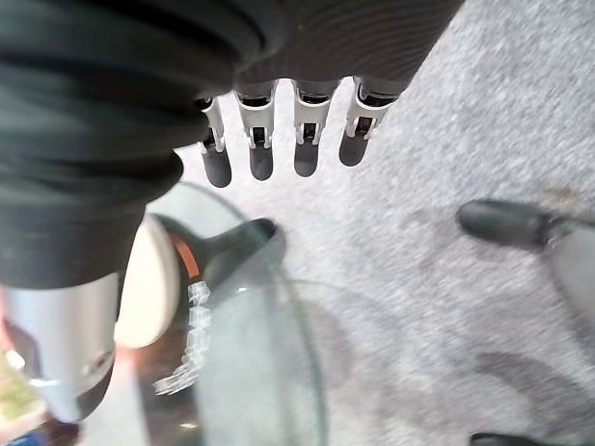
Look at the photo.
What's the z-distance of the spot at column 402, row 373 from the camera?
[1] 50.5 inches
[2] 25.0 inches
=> 2
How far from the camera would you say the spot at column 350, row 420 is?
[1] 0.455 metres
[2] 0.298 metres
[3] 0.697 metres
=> 3
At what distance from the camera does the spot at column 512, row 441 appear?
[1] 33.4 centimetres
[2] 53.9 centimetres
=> 2
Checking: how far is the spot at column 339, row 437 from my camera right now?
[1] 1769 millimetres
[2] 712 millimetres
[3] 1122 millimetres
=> 2
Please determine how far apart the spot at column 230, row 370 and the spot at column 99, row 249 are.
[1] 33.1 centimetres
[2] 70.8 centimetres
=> 1
